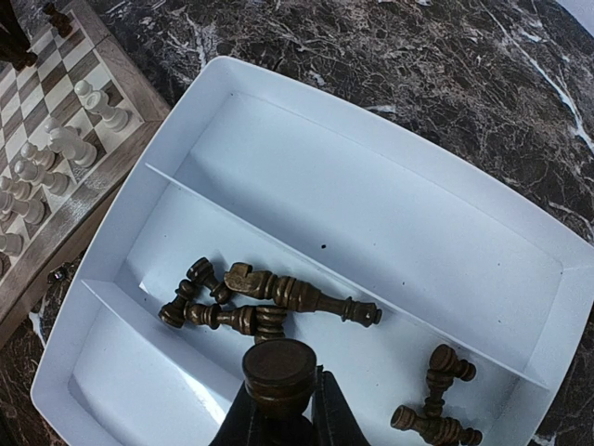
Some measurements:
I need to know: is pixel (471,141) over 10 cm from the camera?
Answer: yes
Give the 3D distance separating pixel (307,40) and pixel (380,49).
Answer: 5.5 cm
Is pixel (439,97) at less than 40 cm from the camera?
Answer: yes
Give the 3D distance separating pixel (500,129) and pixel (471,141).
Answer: 2.9 cm
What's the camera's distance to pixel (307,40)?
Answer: 21.3 cm
